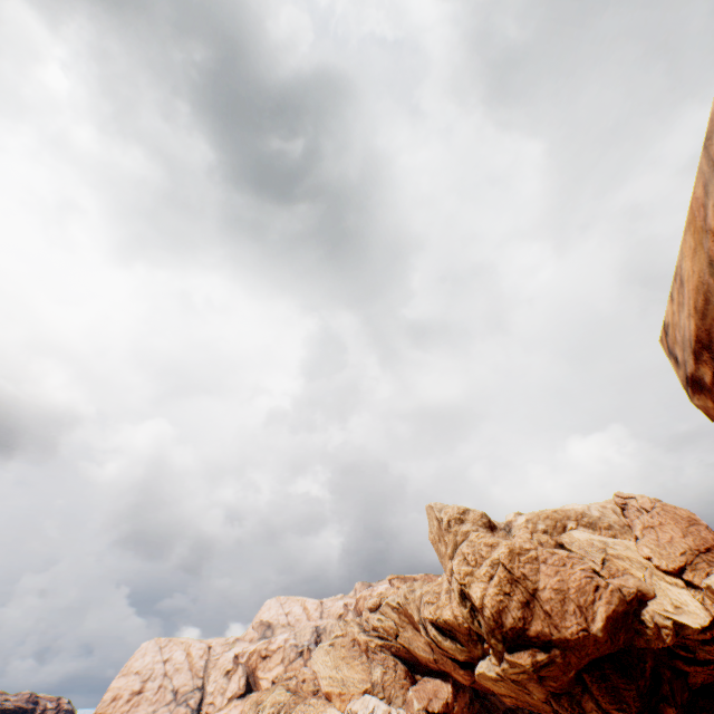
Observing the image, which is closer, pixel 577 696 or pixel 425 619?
pixel 577 696

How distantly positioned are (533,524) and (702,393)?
74653 millimetres

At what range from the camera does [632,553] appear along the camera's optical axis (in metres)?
56.0

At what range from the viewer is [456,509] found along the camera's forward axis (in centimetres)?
6875

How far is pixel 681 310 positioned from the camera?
13.1 feet

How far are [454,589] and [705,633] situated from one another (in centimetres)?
3203

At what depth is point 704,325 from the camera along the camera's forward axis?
3418 mm

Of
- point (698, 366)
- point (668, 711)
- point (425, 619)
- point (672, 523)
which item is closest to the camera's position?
point (698, 366)

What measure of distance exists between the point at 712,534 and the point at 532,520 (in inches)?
985

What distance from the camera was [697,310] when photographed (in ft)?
11.5

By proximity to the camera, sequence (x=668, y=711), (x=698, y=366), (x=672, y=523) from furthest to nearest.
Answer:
1. (x=672, y=523)
2. (x=668, y=711)
3. (x=698, y=366)

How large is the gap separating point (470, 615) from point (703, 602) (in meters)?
31.2

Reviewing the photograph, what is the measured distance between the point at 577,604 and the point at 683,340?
6118 cm

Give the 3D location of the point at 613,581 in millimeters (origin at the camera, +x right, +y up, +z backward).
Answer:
(36263, -31839, -50562)

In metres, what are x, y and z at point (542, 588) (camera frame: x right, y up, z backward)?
(26.15, -32.58, -50.25)

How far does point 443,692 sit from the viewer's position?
7362cm

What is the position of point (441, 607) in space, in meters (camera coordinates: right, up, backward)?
(16.83, -50.03, -71.31)

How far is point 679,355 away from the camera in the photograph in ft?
13.8

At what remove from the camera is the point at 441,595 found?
241 feet

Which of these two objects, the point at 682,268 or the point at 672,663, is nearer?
the point at 682,268

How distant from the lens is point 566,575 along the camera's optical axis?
51.0 meters

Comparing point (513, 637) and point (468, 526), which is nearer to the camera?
point (513, 637)

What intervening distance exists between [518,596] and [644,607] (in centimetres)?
1661
